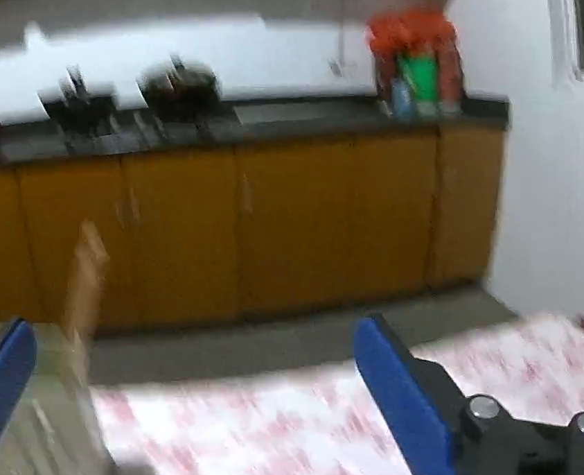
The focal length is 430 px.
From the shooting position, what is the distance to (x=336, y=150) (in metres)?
1.490

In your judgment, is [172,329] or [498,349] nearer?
[498,349]

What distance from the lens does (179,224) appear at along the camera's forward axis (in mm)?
1428

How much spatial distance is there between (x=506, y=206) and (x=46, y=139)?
1972 mm

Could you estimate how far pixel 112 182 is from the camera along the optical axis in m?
1.314

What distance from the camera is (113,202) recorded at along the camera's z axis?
1338 millimetres

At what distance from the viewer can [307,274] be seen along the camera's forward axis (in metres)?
1.633

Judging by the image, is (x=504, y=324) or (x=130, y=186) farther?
(x=504, y=324)

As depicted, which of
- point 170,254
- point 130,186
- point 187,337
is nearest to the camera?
point 130,186

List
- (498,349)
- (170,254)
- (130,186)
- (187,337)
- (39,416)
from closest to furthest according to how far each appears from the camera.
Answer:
(39,416)
(498,349)
(130,186)
(170,254)
(187,337)

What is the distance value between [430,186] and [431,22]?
2.797 feet

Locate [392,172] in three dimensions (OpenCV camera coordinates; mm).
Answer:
(387, -238, 1579)

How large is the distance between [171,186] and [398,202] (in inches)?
33.89

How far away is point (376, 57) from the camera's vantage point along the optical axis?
75.20 inches

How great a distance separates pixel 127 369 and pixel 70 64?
4.431ft

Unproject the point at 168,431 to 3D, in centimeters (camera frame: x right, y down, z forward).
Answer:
(-11.3, 19.5, 37.9)

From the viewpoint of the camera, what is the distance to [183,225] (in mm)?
1433

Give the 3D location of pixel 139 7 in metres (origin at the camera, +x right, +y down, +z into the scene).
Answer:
(-0.645, -1.036, 1.626)

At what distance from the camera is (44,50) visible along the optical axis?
5.113 ft

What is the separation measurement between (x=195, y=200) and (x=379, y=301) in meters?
0.913

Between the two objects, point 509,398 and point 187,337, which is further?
point 187,337

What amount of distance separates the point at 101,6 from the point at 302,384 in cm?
184.0

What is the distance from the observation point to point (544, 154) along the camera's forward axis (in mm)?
1479
